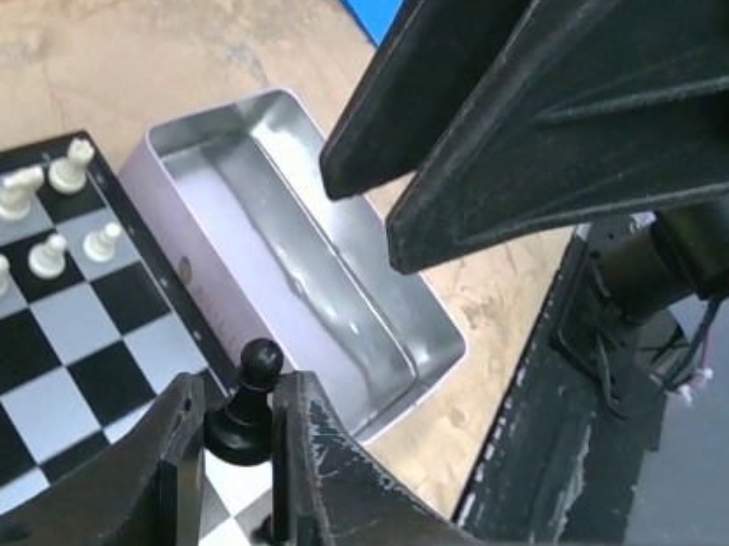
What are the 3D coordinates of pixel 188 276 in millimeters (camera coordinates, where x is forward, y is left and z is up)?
(376, 90, -2)

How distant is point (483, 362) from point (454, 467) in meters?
0.085

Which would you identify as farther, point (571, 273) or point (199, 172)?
point (571, 273)

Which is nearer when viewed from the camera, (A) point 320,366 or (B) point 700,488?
(A) point 320,366

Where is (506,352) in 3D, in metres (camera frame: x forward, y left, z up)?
(0.531, -0.096, -0.054)

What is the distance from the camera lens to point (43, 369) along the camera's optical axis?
0.314 metres

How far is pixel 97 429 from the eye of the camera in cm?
31.8

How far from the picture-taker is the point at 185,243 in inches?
14.54

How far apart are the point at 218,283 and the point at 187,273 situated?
0.073 ft

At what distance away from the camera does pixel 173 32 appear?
1.569 feet

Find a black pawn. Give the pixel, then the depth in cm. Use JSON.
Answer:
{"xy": [246, 402], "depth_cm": 14.0}

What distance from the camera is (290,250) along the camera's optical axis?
44.9 cm

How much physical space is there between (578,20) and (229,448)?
0.320ft

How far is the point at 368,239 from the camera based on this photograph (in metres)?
0.459

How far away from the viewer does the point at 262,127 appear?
0.469 m

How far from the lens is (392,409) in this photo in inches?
17.03

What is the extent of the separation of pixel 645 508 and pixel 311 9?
0.432m

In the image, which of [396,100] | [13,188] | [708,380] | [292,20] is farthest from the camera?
[708,380]
